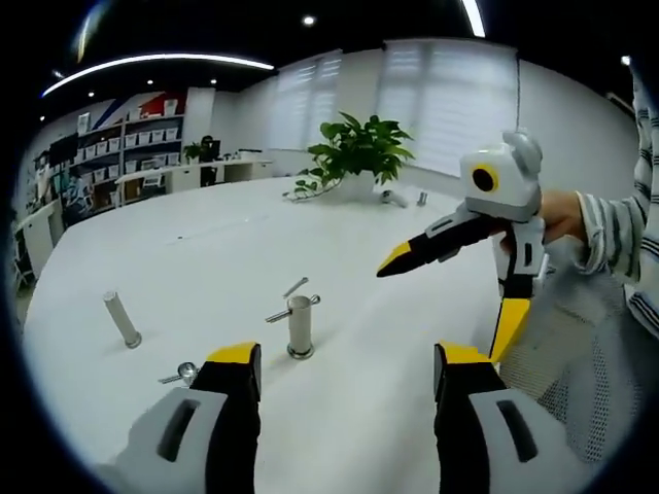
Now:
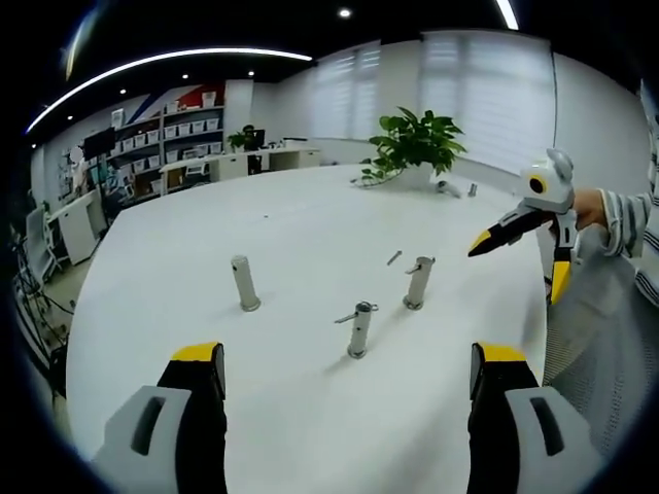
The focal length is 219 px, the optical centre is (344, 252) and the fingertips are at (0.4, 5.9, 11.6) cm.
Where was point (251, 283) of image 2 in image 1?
[128, 318]
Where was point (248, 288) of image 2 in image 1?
[126, 324]
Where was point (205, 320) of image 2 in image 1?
[92, 357]
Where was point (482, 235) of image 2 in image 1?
[399, 248]
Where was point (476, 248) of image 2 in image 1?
[388, 266]
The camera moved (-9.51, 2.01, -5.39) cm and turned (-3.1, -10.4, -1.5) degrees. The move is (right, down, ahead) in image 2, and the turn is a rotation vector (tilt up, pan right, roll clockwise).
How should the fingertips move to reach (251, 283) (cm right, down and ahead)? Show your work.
Same point in image 1: (128, 318)
Lens distortion: too large to triangulate
Estimated depth ≈ 22.7 cm
Right of the camera ≈ -10.4 cm
Down from the camera ≈ 3.5 cm
Offset = (right, down, depth) − fingertips = (-10.4, 3.5, 22.7) − (0.4, 5.9, 11.6) = (-10.8, -2.4, 11.1) cm
Would the fingertips close on that exact spot? no
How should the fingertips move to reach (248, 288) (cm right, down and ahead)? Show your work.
Same point in image 1: (126, 324)
Lens distortion: too large to triangulate
Estimated depth ≈ 22.5 cm
Right of the camera ≈ -10.7 cm
Down from the camera ≈ 4.1 cm
Offset = (right, down, depth) − fingertips = (-10.7, 4.1, 22.5) − (0.4, 5.9, 11.6) = (-11.1, -1.8, 10.9) cm
Would the fingertips close on that exact spot? no
